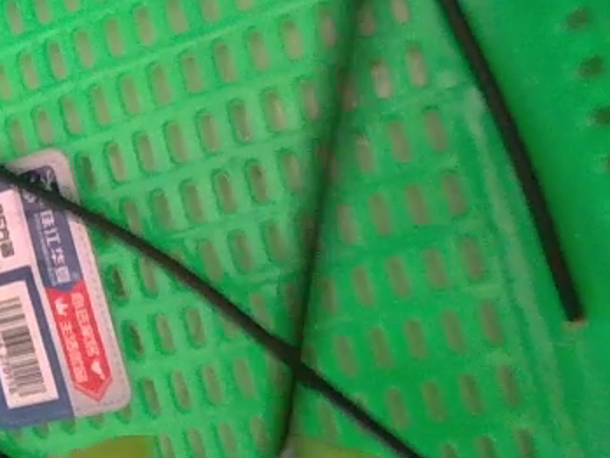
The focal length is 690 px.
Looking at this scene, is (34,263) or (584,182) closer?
(584,182)

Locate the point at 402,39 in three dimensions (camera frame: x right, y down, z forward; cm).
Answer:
(1.7, -3.3, 12.2)

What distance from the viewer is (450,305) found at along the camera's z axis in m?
0.125

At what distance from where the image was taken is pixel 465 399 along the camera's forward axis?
0.414 feet

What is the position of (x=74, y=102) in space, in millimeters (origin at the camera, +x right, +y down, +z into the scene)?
(-46, -25, 132)

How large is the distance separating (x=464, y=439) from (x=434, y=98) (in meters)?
0.060

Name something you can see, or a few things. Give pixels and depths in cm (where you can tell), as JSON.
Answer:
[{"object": "black cable", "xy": [476, 67]}, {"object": "barcode label", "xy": [39, 294], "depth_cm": 13.6}]

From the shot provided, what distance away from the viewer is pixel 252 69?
4.99 inches

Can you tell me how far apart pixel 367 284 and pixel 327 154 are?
0.024 meters

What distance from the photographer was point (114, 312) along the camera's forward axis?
135 mm

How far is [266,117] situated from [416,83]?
0.027 m

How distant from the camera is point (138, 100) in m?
0.130

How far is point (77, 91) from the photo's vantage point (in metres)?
0.132

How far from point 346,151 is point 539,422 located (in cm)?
5.7

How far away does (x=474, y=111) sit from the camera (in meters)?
0.121

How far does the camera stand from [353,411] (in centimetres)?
12.8
